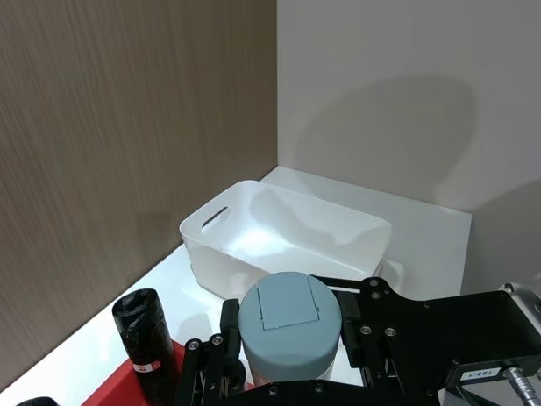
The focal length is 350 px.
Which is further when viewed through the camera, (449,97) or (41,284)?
(449,97)

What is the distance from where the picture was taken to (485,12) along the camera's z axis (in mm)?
576

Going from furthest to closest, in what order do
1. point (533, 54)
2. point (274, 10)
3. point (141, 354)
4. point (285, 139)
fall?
1. point (285, 139)
2. point (274, 10)
3. point (533, 54)
4. point (141, 354)

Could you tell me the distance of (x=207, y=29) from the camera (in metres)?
0.595

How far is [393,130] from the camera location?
75.3cm

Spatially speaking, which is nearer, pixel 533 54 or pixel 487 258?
pixel 533 54

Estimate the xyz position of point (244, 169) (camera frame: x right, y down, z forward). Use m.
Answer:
(-0.062, -0.080, 0.824)

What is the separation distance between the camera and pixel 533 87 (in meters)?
0.591

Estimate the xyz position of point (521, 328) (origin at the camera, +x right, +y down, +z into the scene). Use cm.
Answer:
(14.3, 7.1, 19.4)

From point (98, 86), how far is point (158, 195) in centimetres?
20.8

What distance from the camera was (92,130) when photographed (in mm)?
465

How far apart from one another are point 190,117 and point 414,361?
0.543 metres

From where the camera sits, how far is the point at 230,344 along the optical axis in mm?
164

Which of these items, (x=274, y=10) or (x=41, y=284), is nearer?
(x=41, y=284)

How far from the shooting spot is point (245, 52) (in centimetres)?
70.5

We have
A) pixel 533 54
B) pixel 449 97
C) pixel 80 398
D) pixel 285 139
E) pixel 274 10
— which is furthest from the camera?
pixel 285 139

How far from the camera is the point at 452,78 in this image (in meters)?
0.646

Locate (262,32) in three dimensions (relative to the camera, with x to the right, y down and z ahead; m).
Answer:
(-0.017, -0.370, 0.736)

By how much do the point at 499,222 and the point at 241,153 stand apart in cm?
58.2

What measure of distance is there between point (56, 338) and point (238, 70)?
564mm

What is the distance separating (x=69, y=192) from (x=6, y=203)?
0.074 m

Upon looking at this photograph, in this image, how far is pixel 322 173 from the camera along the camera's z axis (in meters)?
0.900

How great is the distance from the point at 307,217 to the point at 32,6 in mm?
482
